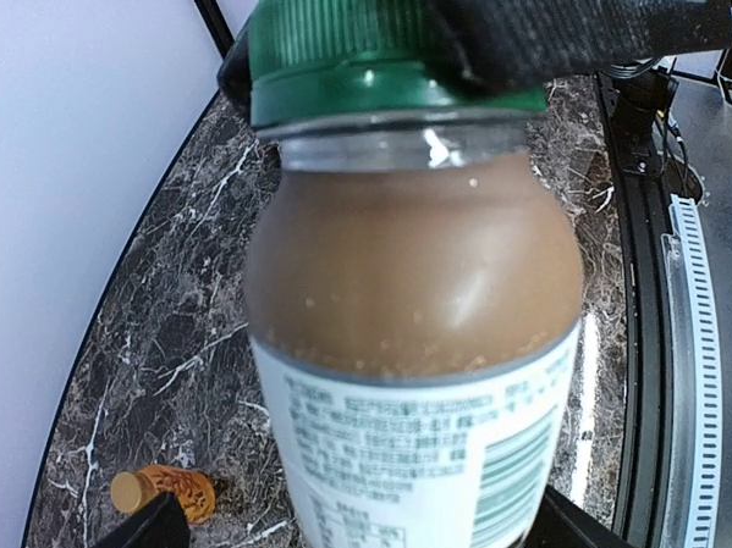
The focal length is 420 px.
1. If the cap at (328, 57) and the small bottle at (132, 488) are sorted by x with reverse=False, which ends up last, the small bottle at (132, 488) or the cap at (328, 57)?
the cap
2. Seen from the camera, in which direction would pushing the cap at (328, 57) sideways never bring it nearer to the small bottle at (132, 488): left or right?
right
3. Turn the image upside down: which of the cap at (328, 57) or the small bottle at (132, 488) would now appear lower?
the cap
